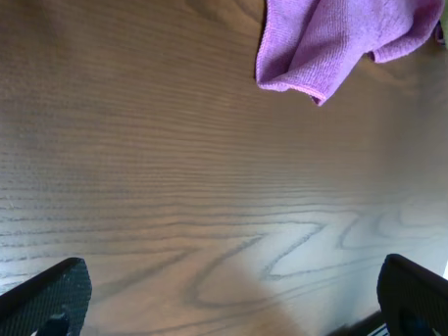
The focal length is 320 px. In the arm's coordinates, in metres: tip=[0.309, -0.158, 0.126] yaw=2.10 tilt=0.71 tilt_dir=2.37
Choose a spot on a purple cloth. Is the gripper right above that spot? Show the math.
Purple cloth: pixel (335, 22)
Going straight down, the gripper lands at: (85, 166)
Error right in the image ≈ 0.210 m
Error up in the image ≈ 0.098 m
Image right, in the arm's axes = (cos(yaw), sin(yaw)) = (cos(2.10), sin(2.10)) = (-0.505, 0.863)
Image up, in the arm's axes = (-sin(yaw), cos(yaw)) = (-0.863, -0.505)
Move = error right × image right + error up × image up = 0.210 × (-0.505, 0.863) + 0.098 × (-0.863, -0.505) = (-0.191, 0.132) m
Target = tip + move = (0.309, -0.158) + (-0.191, 0.132) = (0.118, -0.026) m
Length of the move = √((-0.191)² + 0.132²) = 0.232 m
Lined up (within 0.02 m)? 0.232 ≥ 0.02, so no
